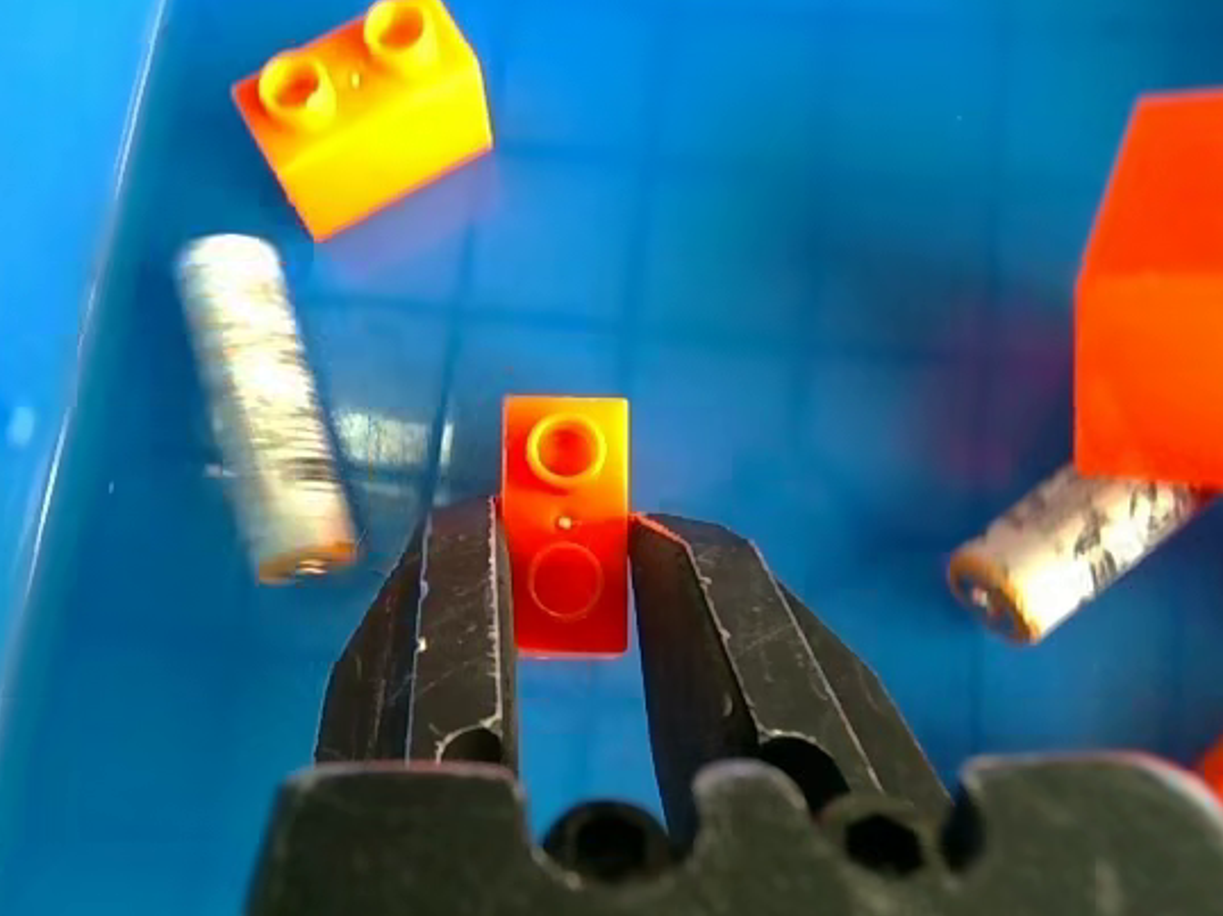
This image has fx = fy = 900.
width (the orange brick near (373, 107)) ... 29mm
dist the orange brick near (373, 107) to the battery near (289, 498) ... 51mm
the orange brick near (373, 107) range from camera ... 114mm
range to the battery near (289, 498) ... 112mm
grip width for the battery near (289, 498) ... 14mm
